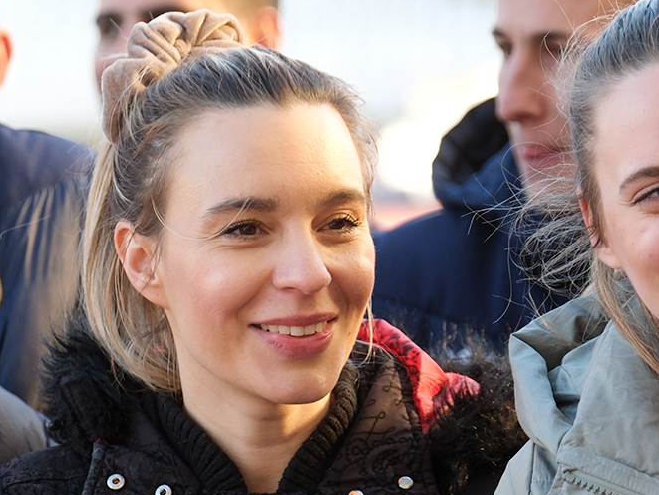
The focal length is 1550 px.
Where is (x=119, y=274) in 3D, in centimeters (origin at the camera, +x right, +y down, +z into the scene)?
(-34, 4, 249)

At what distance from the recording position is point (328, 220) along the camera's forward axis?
2253mm

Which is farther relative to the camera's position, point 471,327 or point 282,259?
point 471,327

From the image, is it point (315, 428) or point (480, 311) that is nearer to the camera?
point (315, 428)

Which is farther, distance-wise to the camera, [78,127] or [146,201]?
[78,127]

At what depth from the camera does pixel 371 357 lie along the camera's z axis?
239cm

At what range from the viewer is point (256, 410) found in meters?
2.25

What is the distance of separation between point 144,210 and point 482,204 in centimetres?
112

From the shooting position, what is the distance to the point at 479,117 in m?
3.69

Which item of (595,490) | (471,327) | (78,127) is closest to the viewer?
(595,490)

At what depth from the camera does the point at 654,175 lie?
2.08 meters

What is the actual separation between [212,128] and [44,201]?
77 cm

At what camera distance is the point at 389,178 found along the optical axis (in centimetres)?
1516

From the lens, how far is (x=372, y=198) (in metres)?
2.42

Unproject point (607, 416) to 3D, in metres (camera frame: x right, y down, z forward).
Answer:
(0.37, 0.23, 2.08)

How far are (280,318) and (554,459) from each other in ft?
1.39

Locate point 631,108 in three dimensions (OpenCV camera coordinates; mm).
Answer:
(409, -188, 2131)

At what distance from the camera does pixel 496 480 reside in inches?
89.2

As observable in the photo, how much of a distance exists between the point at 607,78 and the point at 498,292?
963mm

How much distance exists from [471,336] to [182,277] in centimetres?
86

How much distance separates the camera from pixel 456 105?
16886 mm

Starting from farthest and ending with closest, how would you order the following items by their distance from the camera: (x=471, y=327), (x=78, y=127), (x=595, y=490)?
1. (x=78, y=127)
2. (x=471, y=327)
3. (x=595, y=490)

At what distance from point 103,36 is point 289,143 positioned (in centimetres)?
255
